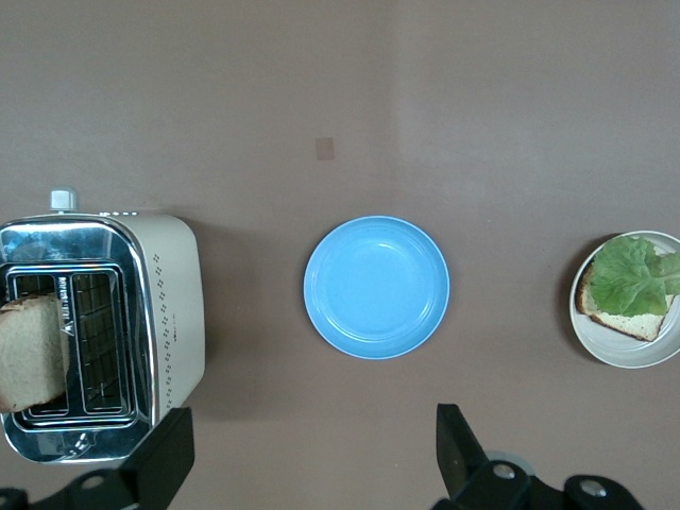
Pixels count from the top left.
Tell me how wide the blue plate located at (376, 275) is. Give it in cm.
About 19.8 cm.
